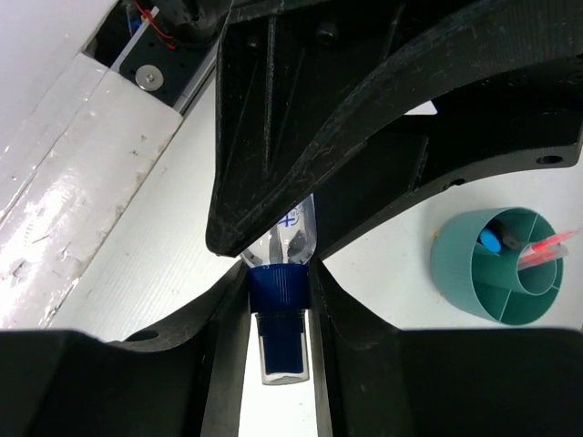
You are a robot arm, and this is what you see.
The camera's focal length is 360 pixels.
Pixel (262, 50) sits 12.4 cm from the camera.
The range from the camera to pixel (373, 100) is 9.2 cm.
The camera's distance to pixel (76, 273) is greater than its distance to pixel (465, 23) by 32.0 cm.
